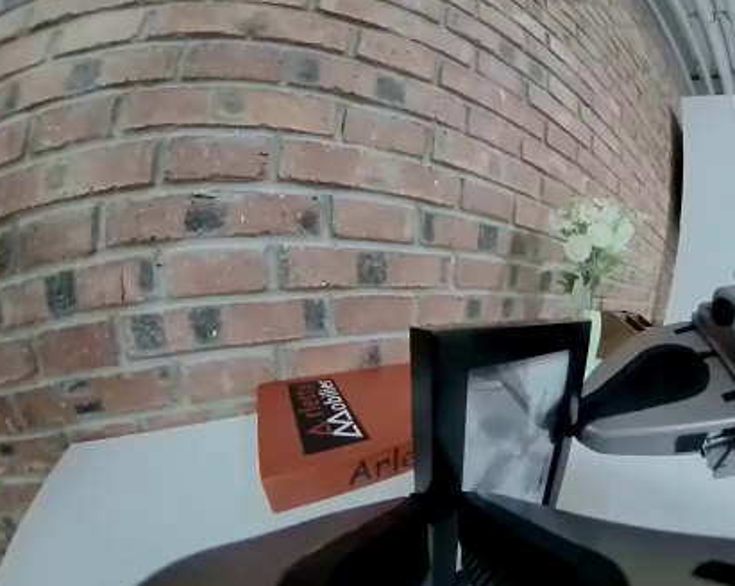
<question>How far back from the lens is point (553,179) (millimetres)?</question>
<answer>452 millimetres.</answer>
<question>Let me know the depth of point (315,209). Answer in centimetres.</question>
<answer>32.2 centimetres.</answer>
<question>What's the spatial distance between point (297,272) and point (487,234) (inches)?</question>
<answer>11.4 inches.</answer>
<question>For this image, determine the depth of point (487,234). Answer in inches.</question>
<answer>16.1 inches.</answer>
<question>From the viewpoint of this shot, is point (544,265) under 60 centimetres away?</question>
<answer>Yes.</answer>
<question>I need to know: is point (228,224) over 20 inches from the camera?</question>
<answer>No.</answer>
